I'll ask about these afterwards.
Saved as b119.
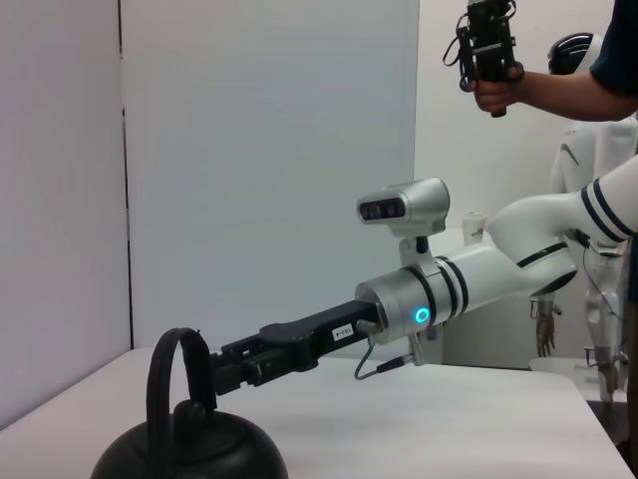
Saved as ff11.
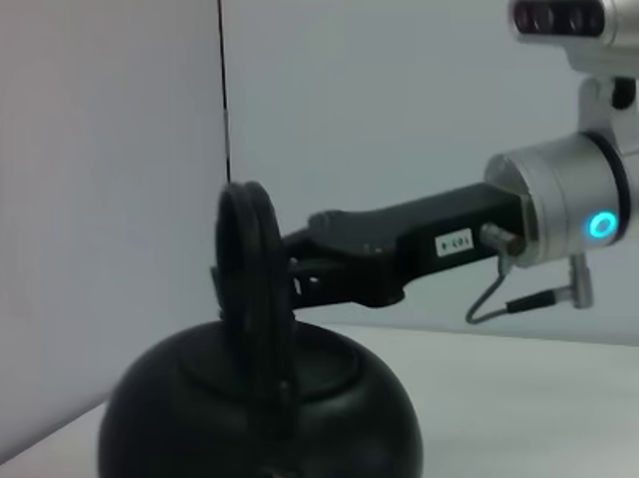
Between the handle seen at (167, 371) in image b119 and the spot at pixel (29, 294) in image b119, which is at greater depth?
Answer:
the spot at pixel (29, 294) in image b119
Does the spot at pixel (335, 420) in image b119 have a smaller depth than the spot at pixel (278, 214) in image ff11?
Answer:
yes
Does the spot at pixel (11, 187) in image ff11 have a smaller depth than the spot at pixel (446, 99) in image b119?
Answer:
yes
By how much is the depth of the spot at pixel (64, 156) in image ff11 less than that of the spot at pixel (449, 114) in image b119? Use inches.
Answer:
70.6 in
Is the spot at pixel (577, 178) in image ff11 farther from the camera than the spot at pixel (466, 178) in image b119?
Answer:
no
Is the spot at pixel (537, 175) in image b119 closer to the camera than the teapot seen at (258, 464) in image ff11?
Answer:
no
